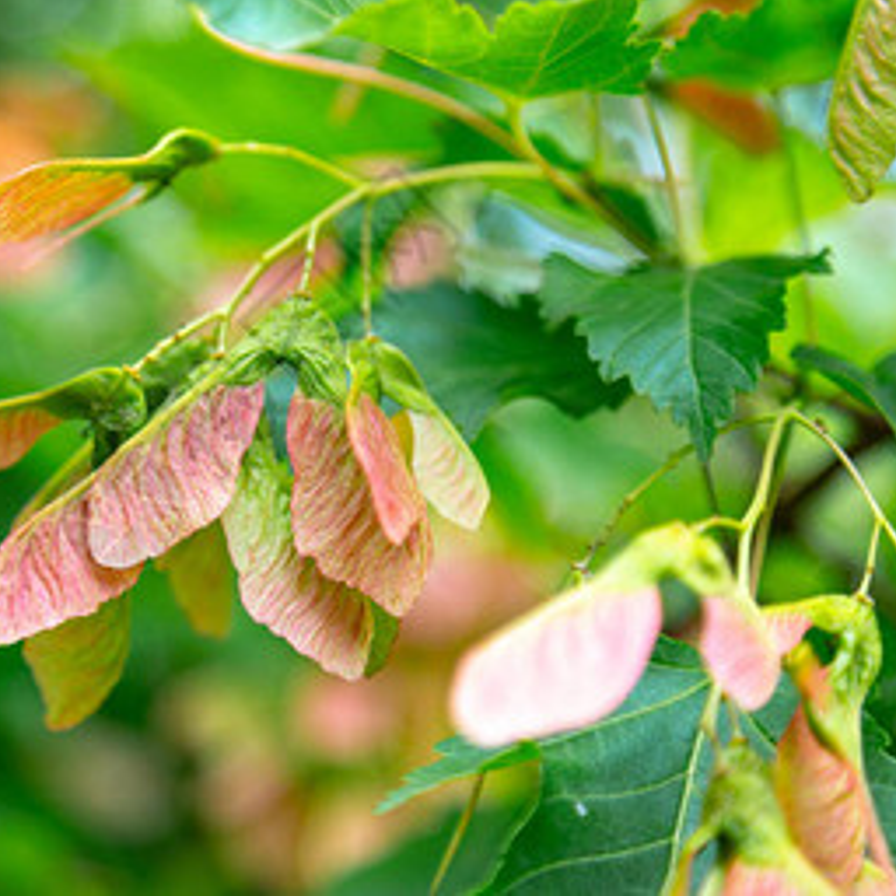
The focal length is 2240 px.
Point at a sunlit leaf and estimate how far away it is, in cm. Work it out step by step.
Position in the image: (516, 40)
Edges: (341, 26), (656, 50)
Size in the image = √((656 - 341)² + (50 - 26)²) = 316 px
Physical size ≈ 3.2 cm
Depth = focal length × physical size / size in the image = 2240 × 3.2 / 316 = 22.7 cm
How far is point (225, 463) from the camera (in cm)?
21.1
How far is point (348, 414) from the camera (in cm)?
20.8
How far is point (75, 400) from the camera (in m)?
0.221
